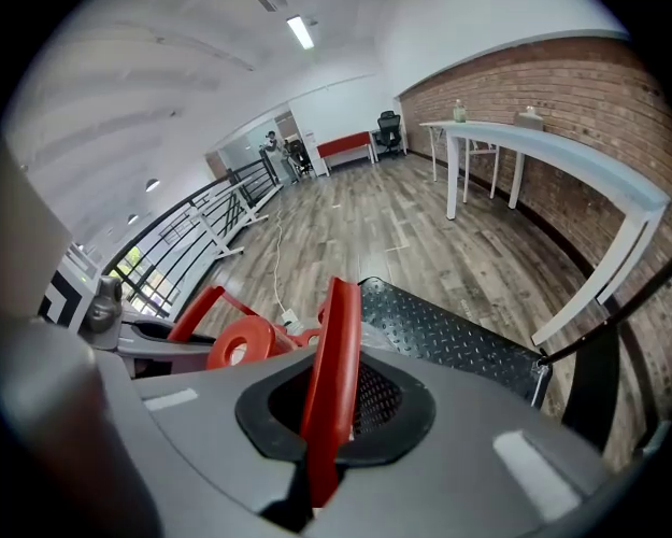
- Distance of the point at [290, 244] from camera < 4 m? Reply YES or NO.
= YES.
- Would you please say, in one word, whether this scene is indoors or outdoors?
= Indoors
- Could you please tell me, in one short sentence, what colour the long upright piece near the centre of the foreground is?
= The long upright piece is red.
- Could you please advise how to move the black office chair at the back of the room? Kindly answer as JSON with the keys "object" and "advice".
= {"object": "black office chair", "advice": "Hold it firmly by the backrest and move it slowly, keeping it upright and clear of other furniture."}
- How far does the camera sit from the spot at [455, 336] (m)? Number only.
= 0.49
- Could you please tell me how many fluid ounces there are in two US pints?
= 32 US fluid ounces
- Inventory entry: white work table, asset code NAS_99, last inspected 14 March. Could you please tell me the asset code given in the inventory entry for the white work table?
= NAS_99
